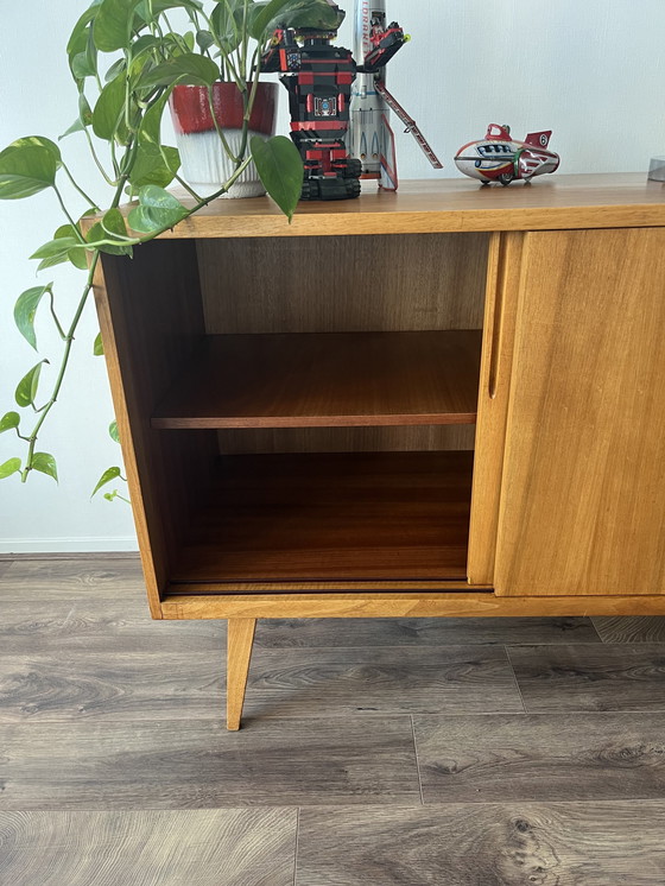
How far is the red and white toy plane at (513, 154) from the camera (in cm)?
90.7
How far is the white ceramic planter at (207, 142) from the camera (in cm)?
77.6
